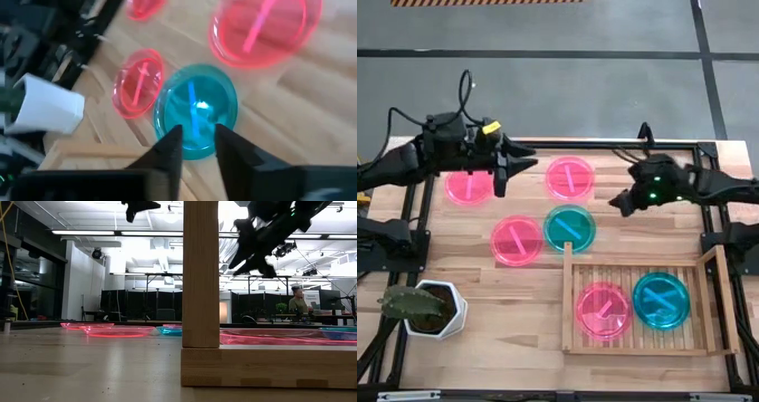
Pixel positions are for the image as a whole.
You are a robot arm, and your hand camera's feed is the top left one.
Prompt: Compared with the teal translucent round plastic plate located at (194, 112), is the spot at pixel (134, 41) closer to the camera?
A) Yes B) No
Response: B) No

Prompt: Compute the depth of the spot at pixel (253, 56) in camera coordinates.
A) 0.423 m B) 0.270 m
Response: B) 0.270 m

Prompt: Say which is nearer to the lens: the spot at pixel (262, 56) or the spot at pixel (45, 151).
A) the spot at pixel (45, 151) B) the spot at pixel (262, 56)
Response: B) the spot at pixel (262, 56)

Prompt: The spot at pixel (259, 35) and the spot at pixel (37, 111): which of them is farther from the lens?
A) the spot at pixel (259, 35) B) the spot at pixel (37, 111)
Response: B) the spot at pixel (37, 111)

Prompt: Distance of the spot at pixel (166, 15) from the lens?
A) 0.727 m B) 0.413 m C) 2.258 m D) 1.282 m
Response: B) 0.413 m

